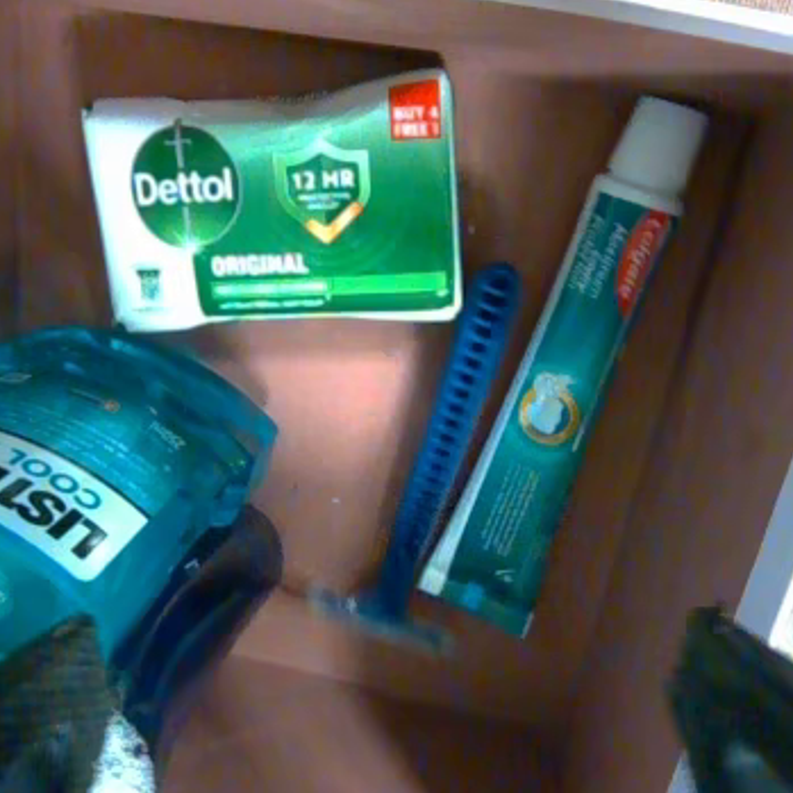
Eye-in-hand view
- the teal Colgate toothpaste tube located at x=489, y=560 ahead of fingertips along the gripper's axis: 9.7 cm
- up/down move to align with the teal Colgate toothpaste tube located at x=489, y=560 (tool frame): 6.4 cm down
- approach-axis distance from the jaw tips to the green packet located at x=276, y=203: 10.0 cm
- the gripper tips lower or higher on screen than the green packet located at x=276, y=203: lower
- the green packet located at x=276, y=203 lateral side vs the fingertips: left
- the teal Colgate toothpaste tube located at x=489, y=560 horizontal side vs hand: right
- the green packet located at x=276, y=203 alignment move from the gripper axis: 2.7 cm left, 3.6 cm up
